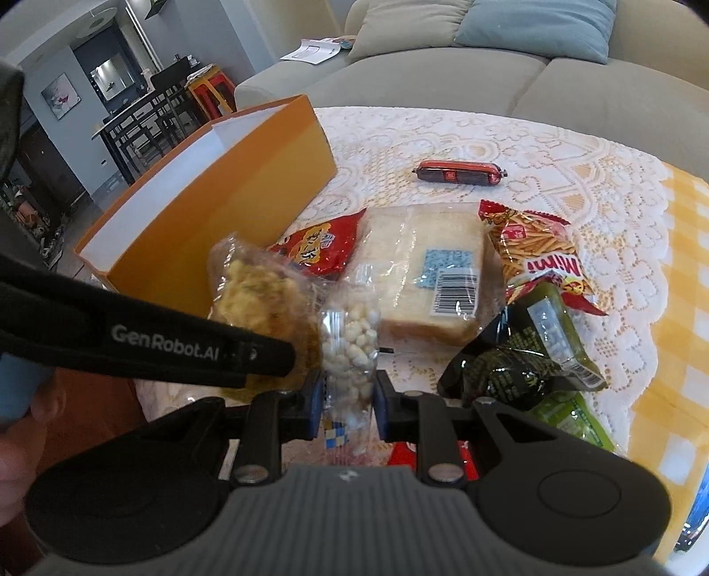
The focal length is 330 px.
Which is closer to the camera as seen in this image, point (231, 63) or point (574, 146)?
point (574, 146)

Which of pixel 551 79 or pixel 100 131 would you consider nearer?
pixel 551 79

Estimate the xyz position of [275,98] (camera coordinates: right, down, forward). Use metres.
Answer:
(-0.238, -0.650, 0.908)

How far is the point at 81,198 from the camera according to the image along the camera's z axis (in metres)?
3.535

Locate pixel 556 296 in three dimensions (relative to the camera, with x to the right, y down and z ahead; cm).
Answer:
(12.4, -0.2, 17.1)

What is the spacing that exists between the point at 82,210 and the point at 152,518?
5.080 metres

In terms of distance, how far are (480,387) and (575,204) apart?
0.217 metres

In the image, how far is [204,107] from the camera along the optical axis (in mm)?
2270

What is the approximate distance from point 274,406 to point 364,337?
0.051 metres

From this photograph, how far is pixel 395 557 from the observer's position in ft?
0.120

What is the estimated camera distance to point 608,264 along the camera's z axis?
0.673 feet

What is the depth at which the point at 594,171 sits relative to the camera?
271mm

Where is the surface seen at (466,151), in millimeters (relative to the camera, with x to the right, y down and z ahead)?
(143, -182, 360)

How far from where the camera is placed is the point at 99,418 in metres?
0.228

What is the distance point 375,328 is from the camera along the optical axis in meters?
0.130

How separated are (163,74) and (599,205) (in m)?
3.315

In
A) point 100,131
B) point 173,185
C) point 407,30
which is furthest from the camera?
point 100,131

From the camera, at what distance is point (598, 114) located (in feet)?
1.117

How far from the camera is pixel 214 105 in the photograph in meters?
2.299

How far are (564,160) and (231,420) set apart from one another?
399mm

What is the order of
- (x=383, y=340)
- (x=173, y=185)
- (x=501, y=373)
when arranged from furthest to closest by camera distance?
(x=173, y=185), (x=383, y=340), (x=501, y=373)

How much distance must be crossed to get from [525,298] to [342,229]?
0.161 metres

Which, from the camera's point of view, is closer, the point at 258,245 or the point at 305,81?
the point at 258,245
